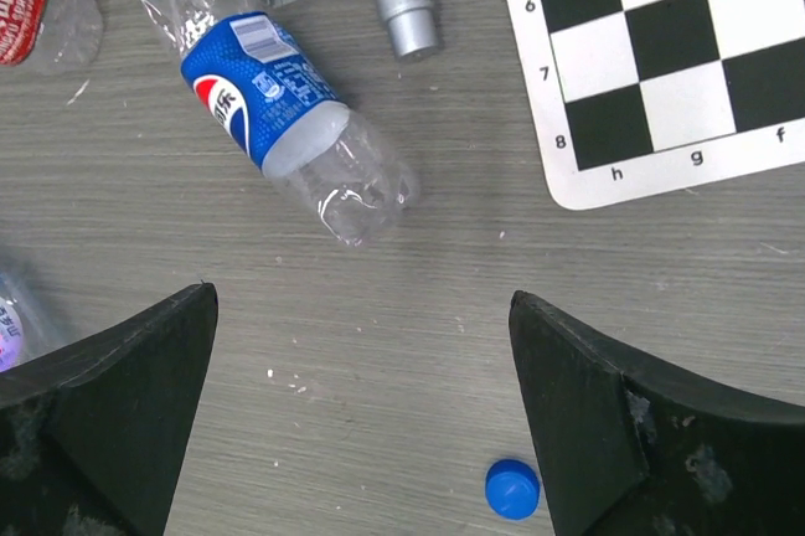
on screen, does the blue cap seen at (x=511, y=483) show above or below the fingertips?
The blue cap seen at (x=511, y=483) appears below the fingertips in the photo.
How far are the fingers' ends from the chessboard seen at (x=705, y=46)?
Around 9.1 inches, I'd say.
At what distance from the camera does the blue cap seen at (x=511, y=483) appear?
It's about 11.7 inches away.
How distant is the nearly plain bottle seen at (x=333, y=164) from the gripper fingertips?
Approximately 5.1 inches.
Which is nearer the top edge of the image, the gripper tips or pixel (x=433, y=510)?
The gripper tips are nearer the top of the image than pixel (x=433, y=510).
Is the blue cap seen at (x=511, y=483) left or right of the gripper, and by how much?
I'd say 3.2 inches to the right.
